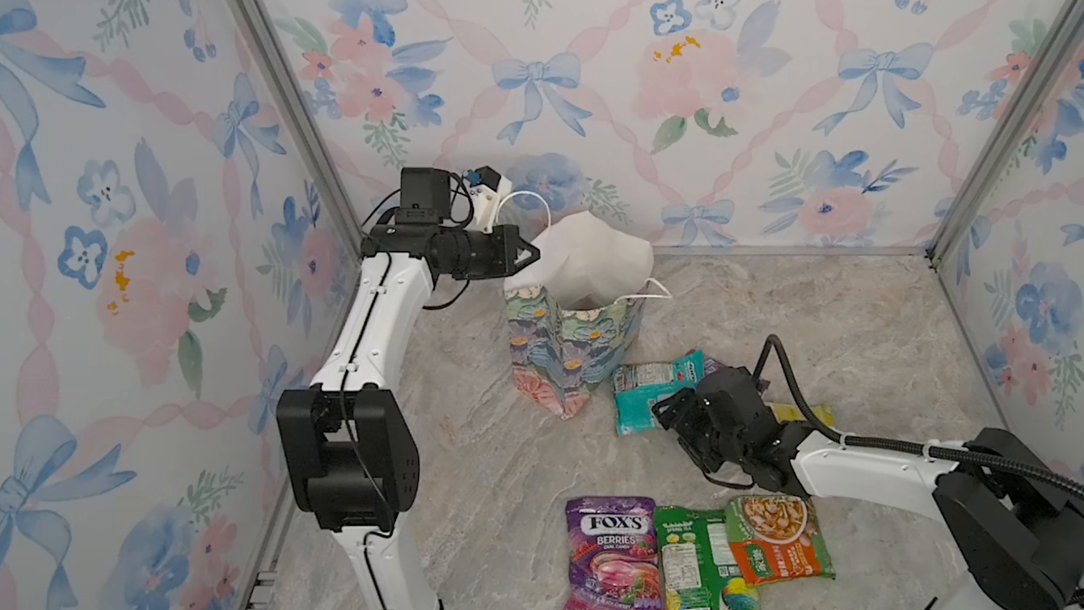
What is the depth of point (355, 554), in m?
0.56
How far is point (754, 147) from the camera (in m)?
1.09
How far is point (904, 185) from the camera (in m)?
1.15
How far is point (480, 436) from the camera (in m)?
0.97
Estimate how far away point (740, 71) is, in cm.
98.3
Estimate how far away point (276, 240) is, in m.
0.97
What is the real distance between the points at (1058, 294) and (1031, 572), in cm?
65.9
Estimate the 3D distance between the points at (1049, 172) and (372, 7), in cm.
108.4
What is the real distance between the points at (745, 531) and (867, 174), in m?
0.70
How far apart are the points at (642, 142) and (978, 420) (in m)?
0.74
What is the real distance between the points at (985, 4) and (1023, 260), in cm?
41.3
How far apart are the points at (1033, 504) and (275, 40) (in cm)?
111.5
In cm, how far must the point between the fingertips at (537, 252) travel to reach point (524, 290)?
8.4
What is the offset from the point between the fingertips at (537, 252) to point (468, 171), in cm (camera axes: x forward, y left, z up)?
-9.1, 7.9, 9.7
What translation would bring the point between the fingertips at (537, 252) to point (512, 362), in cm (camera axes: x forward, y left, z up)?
6.7, 4.8, -16.7
